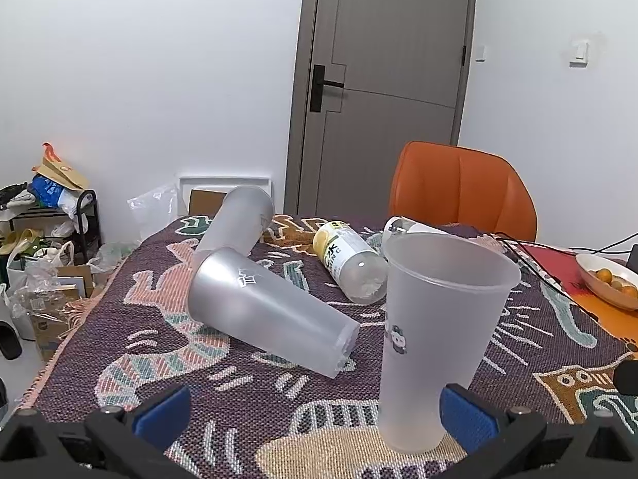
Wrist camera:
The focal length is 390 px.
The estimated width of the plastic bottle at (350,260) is 2.2 inches.
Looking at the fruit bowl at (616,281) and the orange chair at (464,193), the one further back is the orange chair.
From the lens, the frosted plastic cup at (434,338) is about 7.9 inches away.
